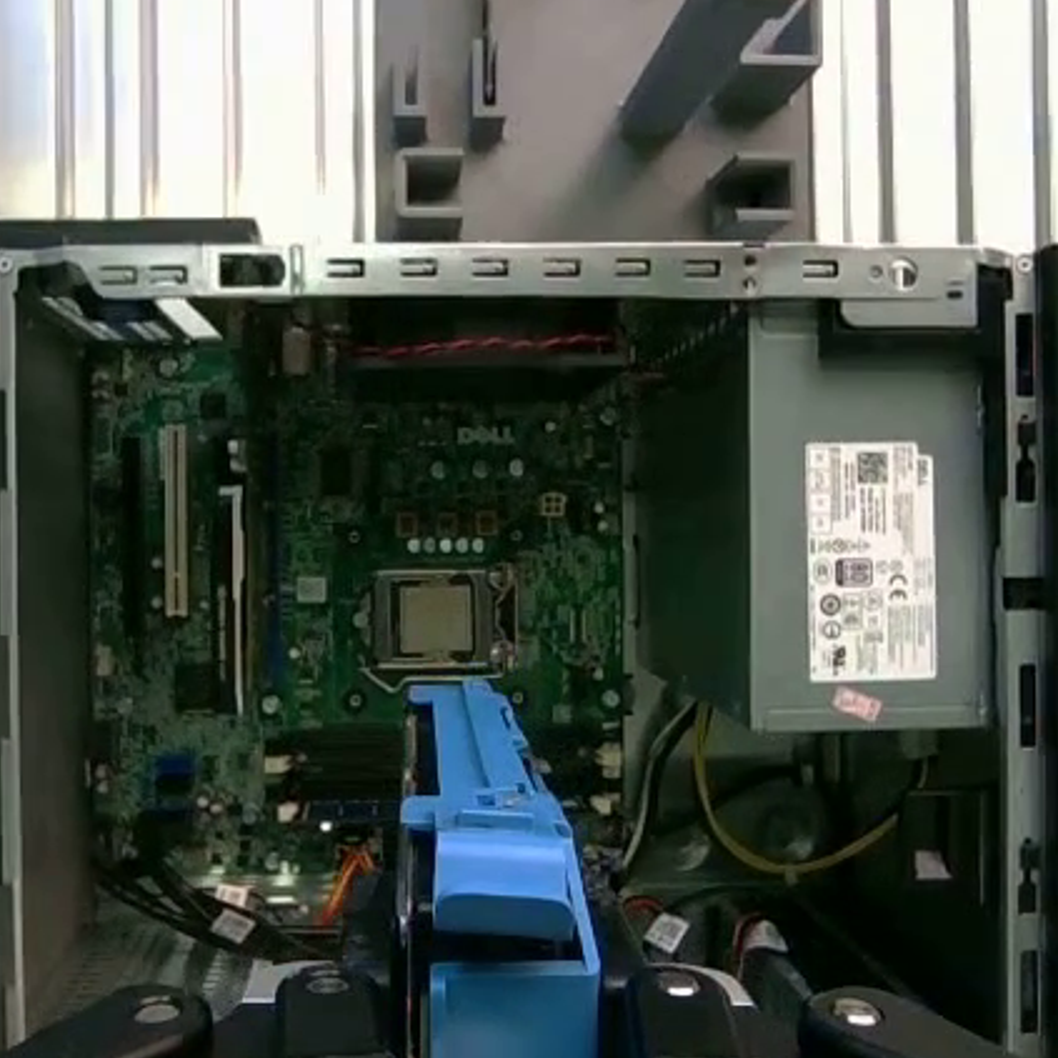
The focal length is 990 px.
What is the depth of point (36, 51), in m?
0.465
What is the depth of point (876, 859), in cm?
42.6
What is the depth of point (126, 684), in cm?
44.9
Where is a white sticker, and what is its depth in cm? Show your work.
Location: (869, 488)
Endpoints: (869, 442), (873, 678)
Size in pixels = √((873 − 869)² + (678 − 442)²) = 236 px
Physical size ≈ 7.6 cm
Depth = focal length × physical size ÷ size in pixels = 990 × 7.6 ÷ 236 = 31.9 cm
